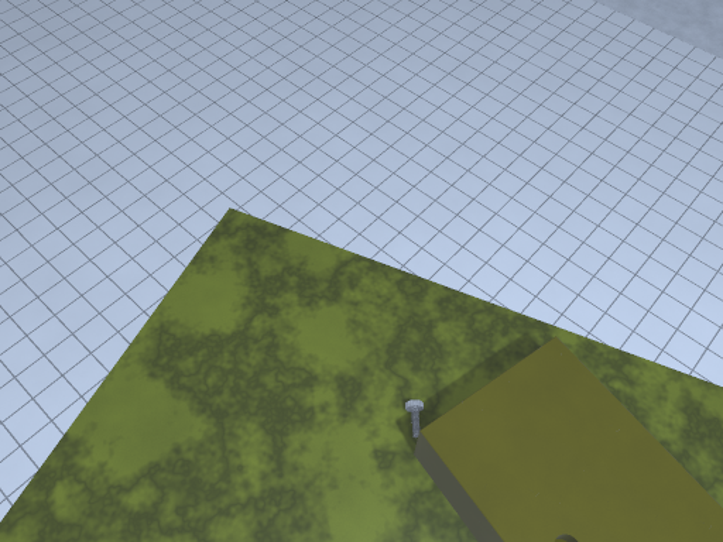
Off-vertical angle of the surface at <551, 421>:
90°
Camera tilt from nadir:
34°
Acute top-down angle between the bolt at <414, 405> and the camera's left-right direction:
88°
